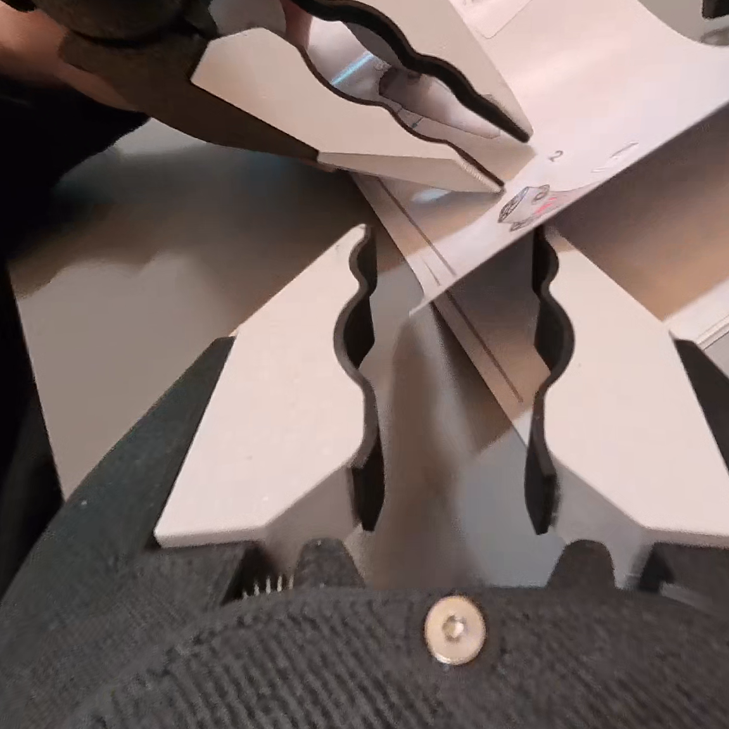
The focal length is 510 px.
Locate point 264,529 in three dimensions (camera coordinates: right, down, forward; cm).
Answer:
(-1.1, 1.9, 7.0)

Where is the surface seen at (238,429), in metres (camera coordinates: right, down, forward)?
(-0.017, 0.008, 0.082)

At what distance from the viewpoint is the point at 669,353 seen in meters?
0.08

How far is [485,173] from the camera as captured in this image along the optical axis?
0.16 m

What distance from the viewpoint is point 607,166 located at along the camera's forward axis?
0.455ft

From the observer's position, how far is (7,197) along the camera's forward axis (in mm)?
281

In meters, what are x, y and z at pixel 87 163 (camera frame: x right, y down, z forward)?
(-0.158, -0.123, 0.317)

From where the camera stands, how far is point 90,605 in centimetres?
6.7

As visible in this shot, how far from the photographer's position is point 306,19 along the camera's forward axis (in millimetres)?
183

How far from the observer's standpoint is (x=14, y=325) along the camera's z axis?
31.9 cm

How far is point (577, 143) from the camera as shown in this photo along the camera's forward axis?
0.527ft

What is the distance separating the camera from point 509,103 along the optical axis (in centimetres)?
15.5
